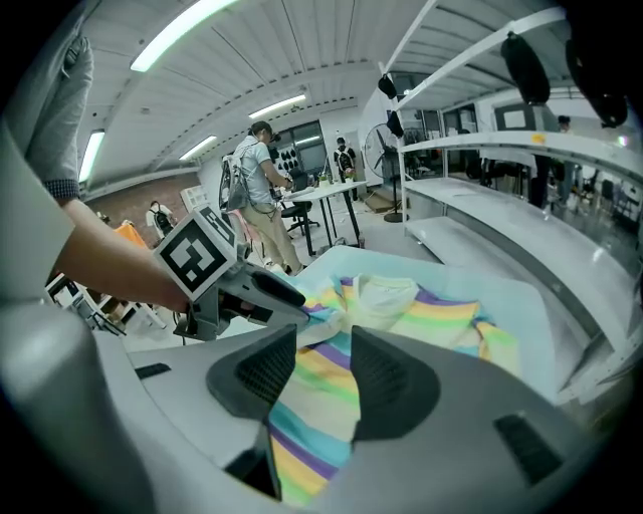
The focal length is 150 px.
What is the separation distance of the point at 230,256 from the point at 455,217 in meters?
2.150

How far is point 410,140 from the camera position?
3.526 m

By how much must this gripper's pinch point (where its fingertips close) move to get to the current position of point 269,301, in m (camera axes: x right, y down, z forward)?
(-0.055, 0.003, 0.060)

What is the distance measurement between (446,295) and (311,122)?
525.7 centimetres

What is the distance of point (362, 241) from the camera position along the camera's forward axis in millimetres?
1641

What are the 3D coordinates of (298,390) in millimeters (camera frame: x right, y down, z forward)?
(-37, 207, 182)

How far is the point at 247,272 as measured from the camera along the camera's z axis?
0.190 m

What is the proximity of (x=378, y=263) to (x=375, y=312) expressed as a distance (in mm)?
166

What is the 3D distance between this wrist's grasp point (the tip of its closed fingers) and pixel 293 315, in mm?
78

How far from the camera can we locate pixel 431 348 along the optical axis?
0.206ft

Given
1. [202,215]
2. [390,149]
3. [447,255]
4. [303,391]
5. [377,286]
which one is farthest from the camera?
[390,149]

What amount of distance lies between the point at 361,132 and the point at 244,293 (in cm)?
491.3

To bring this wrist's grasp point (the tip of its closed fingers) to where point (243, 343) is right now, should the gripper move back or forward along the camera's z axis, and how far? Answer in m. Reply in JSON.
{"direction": "back", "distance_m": 0.032}

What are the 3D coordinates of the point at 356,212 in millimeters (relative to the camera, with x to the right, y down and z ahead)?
(667, -835, 2977)

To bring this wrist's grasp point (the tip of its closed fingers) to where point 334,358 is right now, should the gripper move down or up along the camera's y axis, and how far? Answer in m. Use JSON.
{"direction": "down", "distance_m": 0.118}

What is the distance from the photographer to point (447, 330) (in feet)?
0.660

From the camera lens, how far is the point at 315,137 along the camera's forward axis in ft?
12.672

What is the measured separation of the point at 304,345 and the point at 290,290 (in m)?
0.103

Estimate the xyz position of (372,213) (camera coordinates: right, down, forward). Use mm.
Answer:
(931, -764, 2756)

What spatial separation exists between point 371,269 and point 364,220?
230.3 centimetres

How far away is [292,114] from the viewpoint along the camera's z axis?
3354 mm

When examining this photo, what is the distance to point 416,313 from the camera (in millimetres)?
249

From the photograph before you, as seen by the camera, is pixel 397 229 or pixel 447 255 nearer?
pixel 447 255

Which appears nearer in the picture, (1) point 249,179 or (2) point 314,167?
(1) point 249,179

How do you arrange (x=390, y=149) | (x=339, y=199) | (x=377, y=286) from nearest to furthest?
(x=377, y=286)
(x=390, y=149)
(x=339, y=199)

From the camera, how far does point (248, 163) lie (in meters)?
1.045

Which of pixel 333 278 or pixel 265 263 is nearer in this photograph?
pixel 333 278
